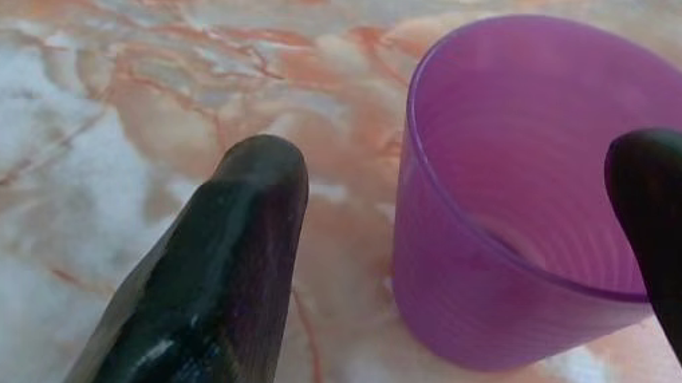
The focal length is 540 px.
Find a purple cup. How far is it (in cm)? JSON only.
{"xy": [517, 271], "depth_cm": 9.4}
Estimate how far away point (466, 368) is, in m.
0.156
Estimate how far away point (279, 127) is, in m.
0.205
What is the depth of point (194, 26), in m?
0.237
